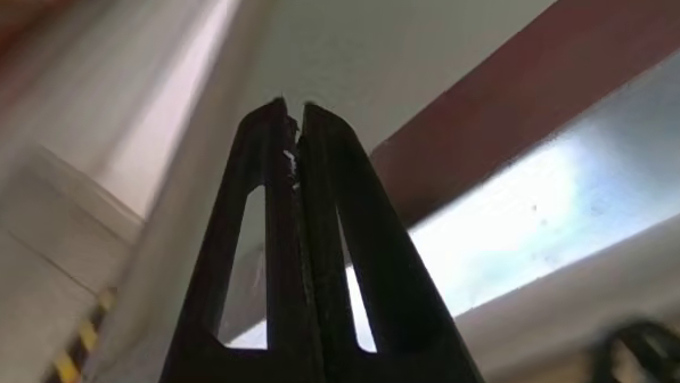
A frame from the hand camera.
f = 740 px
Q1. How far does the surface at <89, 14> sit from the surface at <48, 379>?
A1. 109.5 cm

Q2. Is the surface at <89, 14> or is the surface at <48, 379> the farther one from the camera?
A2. the surface at <48, 379>

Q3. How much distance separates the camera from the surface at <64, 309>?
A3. 139.3 cm

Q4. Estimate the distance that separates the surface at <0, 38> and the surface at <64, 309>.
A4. 113.1 cm

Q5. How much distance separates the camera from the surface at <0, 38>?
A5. 36.4 cm

